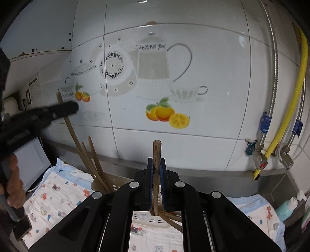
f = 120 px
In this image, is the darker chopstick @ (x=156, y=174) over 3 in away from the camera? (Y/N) Y.
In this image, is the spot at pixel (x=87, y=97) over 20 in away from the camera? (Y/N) N.
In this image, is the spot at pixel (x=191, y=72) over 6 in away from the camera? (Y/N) Y.
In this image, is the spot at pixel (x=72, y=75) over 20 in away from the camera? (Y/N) N.
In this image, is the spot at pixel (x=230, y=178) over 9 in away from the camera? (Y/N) Y.
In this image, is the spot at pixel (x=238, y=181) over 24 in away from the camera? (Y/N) N.
